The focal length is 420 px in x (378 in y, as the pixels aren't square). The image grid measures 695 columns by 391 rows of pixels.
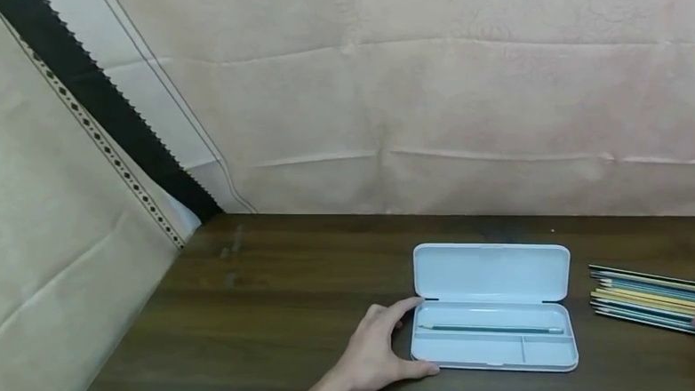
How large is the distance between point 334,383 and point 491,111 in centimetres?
38.9

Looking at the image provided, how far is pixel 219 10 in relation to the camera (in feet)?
1.501

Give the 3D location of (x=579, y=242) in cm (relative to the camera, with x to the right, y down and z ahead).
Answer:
(36.4, 8.5, 62.0)

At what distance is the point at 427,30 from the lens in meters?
0.464

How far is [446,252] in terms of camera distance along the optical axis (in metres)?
0.557

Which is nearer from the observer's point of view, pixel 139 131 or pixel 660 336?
pixel 660 336

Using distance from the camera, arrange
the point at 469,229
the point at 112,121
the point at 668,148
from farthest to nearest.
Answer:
1. the point at 469,229
2. the point at 112,121
3. the point at 668,148

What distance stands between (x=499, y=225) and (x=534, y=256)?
0.171 metres

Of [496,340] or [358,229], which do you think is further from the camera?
[358,229]

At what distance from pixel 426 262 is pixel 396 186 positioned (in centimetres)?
16.9

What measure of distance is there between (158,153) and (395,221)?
379 millimetres

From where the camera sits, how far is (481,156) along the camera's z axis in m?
0.580

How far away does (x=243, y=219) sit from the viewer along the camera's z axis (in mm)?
822

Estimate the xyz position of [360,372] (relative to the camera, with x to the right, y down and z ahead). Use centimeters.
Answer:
(1.7, 21.3, 48.7)

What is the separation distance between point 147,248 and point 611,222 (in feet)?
2.423

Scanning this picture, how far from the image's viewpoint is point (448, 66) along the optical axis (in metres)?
0.488

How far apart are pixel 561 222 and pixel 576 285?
0.457ft

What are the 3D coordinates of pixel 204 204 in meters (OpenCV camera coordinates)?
(-0.242, 0.014, 0.796)

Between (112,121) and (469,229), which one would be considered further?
(469,229)

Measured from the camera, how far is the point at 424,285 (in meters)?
0.580

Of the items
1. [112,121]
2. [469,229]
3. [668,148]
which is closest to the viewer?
[668,148]

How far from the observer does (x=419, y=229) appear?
0.705 metres

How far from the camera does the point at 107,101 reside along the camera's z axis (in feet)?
1.917
